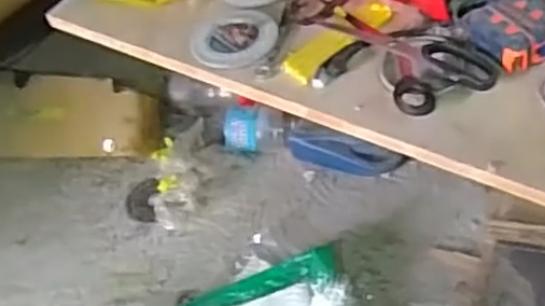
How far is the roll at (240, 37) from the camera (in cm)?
85.3
